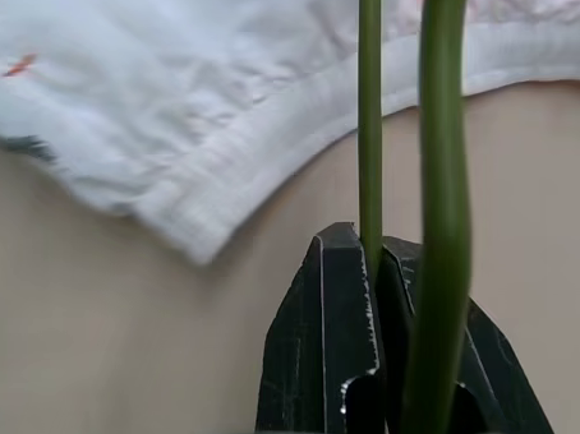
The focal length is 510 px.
### Is the camera closer to the spot at (107, 142) than to the spot at (285, 119)? Answer in JSON.
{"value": true}

### Is the camera closer to the spot at (110, 374) than to the spot at (336, 152)? Answer in JSON.
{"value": true}

### How far away does the spot at (216, 156) sit from the point where this was shot? Give it in cm. Answer in JSON.
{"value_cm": 14.8}

### what is distance between the spot at (46, 286) and the spot at (285, 119)
Give it in cm. Answer in JSON.
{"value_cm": 8.4}

